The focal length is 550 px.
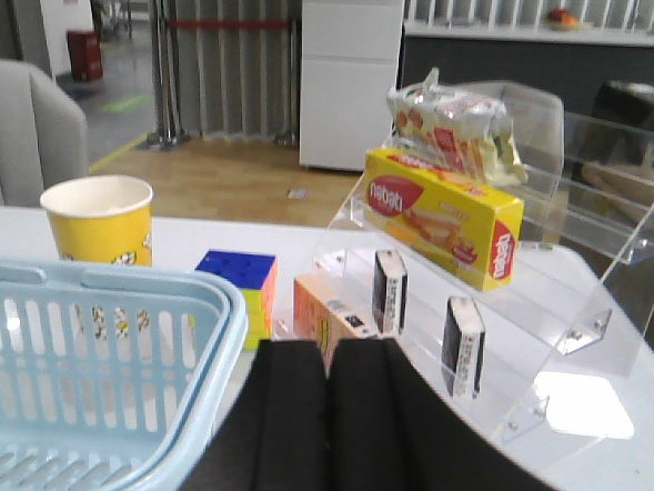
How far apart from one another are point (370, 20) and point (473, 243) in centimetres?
290.9

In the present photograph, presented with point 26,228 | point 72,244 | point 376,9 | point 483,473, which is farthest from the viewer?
point 376,9

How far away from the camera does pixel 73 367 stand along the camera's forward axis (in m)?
0.478

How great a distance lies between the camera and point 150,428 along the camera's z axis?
0.499 m

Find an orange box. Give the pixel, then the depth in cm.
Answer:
[332, 312], 58.0 cm

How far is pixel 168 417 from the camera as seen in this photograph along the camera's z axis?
19.48 inches

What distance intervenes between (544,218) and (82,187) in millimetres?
506

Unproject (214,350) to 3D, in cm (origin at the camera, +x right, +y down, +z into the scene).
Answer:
(-7.6, 7.1, 37.0)

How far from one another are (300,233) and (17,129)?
1.179 meters

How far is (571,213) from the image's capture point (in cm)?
48.0

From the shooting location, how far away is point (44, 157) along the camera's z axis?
1724mm

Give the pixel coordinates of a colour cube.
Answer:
(238,283)

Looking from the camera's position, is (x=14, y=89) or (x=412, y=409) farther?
(x=14, y=89)

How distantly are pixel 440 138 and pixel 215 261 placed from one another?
0.988 feet

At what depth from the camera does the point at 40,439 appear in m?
0.510

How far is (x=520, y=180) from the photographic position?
53.5 centimetres

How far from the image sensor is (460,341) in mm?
461

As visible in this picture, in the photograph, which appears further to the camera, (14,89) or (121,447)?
(14,89)

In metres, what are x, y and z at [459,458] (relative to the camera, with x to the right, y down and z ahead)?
(0.018, 0.029, 0.077)

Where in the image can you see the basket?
(215, 312)
